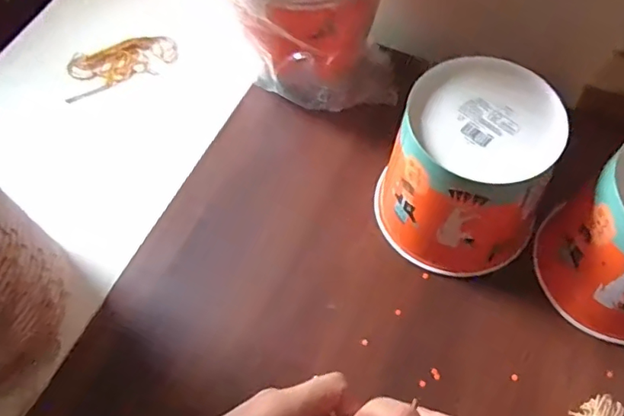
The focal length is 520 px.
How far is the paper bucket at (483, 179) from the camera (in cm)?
48.3
